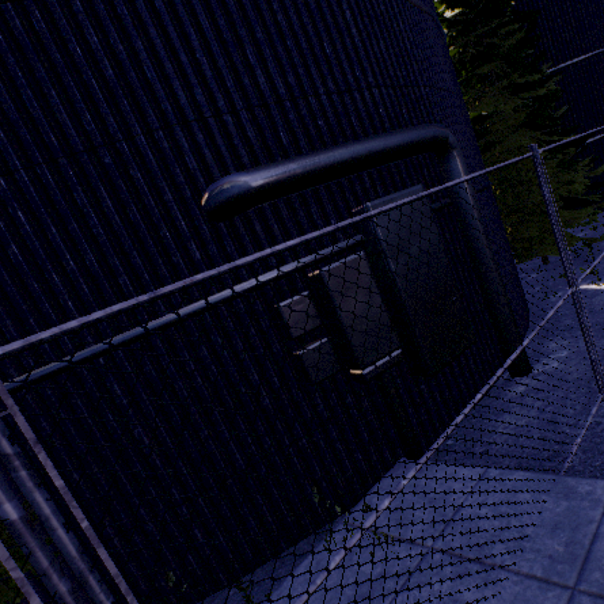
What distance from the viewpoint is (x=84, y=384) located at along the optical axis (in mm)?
4422

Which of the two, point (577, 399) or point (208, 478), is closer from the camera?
point (208, 478)

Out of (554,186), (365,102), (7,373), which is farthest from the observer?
(554,186)

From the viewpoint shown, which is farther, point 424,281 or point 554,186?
point 554,186

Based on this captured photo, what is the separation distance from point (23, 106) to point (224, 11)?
223cm

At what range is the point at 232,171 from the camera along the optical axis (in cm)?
490

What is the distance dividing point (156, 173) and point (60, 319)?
5.58ft

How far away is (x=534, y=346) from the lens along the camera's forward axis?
7.43 metres

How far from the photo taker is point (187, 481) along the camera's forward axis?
458 centimetres

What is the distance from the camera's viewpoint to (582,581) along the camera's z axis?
2.73 m

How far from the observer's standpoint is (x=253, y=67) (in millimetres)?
5105

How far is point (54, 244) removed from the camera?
14.3 ft

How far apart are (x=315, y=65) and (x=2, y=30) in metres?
3.05

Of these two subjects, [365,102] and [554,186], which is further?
[554,186]

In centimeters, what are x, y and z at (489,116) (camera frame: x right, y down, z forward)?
(533, -517, 1242)

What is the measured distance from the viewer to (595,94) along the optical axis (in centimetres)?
1767

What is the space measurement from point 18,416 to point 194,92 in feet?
13.6

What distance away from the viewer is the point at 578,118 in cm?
1767

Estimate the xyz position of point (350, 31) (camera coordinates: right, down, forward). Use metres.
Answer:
(0.66, -3.41, 5.93)

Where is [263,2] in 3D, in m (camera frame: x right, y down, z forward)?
(-0.38, -3.27, 5.25)

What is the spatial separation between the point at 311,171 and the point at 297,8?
2166mm

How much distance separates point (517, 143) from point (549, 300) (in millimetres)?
4851

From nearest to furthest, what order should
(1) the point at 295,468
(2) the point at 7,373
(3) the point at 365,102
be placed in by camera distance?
(2) the point at 7,373
(1) the point at 295,468
(3) the point at 365,102
